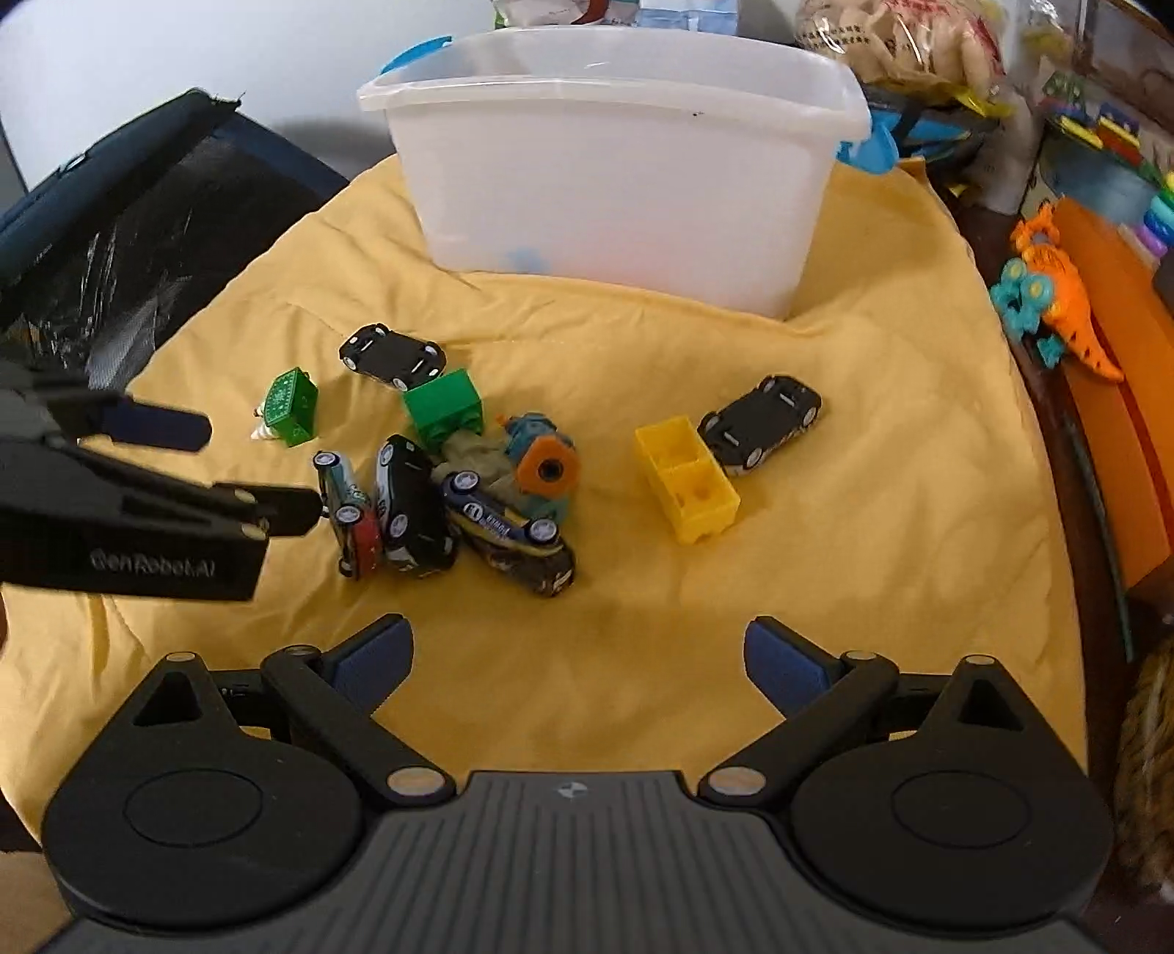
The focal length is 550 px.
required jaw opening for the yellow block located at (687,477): 0.03 metres
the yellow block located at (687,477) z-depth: 0.20 metres
